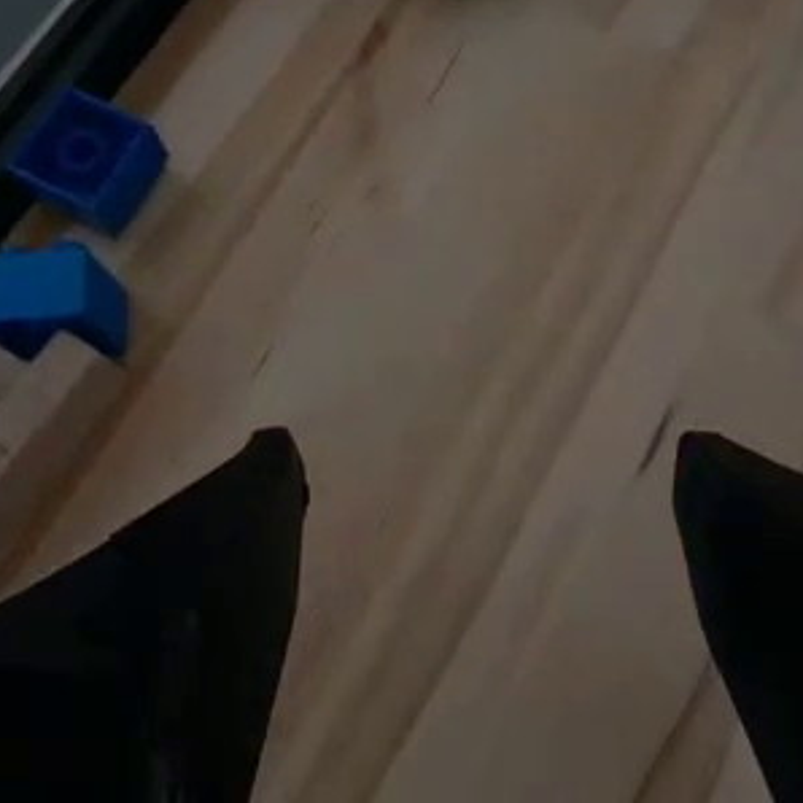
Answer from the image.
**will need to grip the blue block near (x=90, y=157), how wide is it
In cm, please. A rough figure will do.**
4 cm

